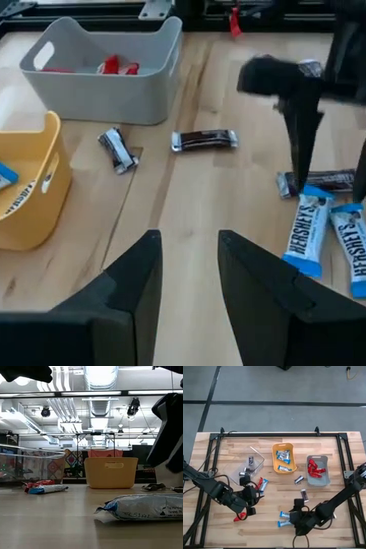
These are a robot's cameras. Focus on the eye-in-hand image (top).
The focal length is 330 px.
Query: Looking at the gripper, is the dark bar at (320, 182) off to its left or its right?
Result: right
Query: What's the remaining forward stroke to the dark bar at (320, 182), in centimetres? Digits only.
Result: 22.3
